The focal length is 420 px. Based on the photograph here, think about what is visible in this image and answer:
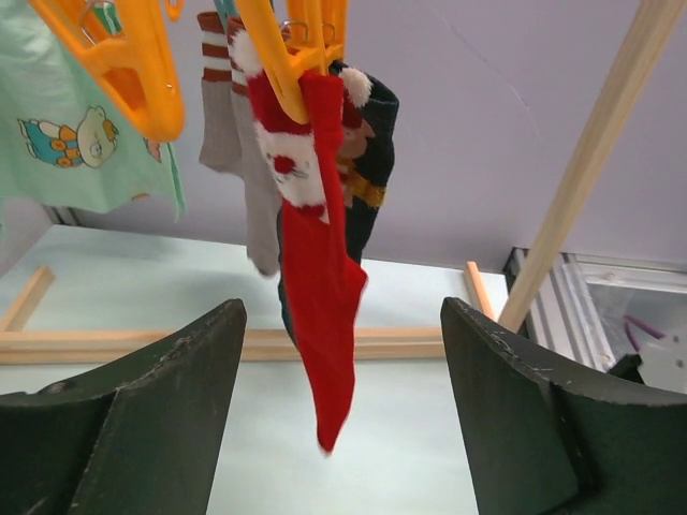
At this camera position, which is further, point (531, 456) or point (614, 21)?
point (614, 21)

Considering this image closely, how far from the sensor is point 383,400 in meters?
0.458

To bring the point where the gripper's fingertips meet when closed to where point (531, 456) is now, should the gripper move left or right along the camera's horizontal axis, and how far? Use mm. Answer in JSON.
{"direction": "right", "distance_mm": 38}

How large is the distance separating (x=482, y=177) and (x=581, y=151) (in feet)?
0.756

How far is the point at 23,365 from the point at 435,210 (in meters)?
0.534

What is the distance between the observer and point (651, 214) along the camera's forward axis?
57.7cm

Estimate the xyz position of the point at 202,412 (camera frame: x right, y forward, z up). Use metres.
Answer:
(-0.036, 0.108, -0.041)

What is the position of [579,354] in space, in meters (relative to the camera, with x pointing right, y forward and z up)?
(0.284, 0.503, -0.122)

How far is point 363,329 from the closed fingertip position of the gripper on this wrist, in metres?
0.351

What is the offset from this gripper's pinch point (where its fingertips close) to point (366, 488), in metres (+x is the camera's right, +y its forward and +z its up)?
(0.023, 0.241, -0.203)

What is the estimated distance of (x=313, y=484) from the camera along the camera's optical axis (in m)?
0.391

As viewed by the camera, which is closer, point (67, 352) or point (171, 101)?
point (171, 101)

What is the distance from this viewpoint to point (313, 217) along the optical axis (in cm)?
19.0

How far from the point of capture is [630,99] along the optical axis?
293mm

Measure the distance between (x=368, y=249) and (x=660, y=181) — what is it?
1.316 ft

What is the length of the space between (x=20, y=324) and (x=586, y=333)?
27.26 inches

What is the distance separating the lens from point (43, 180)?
18.53 inches

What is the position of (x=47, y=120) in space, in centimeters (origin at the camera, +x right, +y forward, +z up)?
(-29.2, 41.6, 13.1)

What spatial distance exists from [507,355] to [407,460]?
0.366 m

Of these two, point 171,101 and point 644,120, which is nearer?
point 171,101

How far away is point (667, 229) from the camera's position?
23.27 inches

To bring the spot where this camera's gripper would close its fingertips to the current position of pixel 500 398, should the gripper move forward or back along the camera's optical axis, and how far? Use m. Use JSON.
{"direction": "back", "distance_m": 0.054}

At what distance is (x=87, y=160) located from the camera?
1.496ft

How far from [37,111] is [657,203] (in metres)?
0.741

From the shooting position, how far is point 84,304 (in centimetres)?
53.3

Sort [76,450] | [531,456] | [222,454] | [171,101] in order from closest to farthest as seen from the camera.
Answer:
[76,450] → [531,456] → [171,101] → [222,454]

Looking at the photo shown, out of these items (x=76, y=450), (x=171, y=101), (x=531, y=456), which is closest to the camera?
(x=76, y=450)
